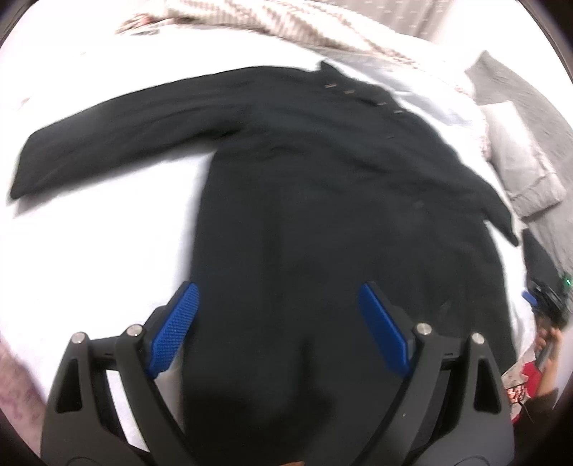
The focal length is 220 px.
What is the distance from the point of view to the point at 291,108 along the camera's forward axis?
1.011ft

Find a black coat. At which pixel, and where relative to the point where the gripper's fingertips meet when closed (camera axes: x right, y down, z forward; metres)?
[322, 201], offset (0.049, -0.065, 0.108)

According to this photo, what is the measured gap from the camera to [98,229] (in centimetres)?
19.7

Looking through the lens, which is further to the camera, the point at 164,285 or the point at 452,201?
the point at 452,201

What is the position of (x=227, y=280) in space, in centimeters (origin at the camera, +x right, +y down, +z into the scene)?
(-4.2, 4.3, 17.8)

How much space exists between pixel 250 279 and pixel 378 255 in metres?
0.141

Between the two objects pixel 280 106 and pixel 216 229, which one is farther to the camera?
pixel 280 106

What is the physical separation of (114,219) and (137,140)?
10.4 cm

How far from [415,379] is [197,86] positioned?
1.437 feet

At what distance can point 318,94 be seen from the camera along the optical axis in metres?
0.369

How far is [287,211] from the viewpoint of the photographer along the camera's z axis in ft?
0.721

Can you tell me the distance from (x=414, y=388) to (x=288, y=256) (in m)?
0.162

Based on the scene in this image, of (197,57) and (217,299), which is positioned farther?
(197,57)

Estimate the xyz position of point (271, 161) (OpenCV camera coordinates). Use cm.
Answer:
(-0.8, -7.9, 24.9)

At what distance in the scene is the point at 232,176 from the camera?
232mm

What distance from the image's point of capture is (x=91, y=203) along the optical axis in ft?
0.671

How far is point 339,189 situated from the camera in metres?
0.254

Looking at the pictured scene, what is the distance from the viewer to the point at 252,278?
18.3 centimetres
